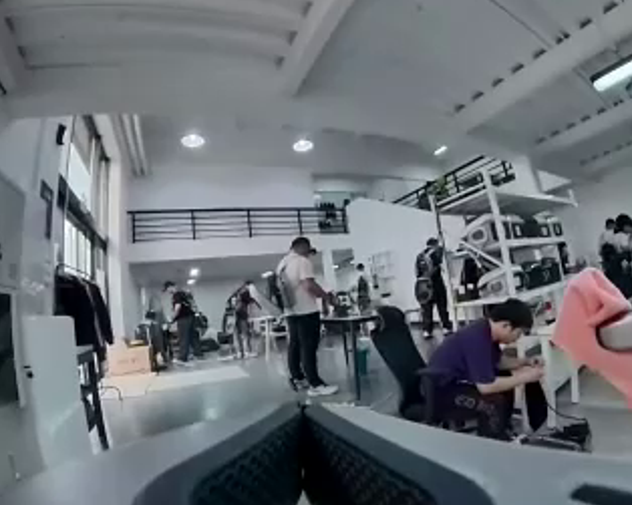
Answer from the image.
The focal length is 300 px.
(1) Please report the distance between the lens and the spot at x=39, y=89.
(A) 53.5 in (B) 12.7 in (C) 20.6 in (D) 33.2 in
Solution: A
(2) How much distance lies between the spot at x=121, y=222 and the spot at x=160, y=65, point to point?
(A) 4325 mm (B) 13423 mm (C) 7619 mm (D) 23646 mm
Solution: A
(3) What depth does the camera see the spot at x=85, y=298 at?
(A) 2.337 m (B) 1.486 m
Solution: A
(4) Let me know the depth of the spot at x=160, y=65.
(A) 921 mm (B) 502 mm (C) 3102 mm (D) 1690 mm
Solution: D
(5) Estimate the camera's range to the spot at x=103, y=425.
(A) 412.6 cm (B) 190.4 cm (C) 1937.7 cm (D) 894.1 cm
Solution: B
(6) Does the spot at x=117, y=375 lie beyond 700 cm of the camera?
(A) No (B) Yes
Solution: A
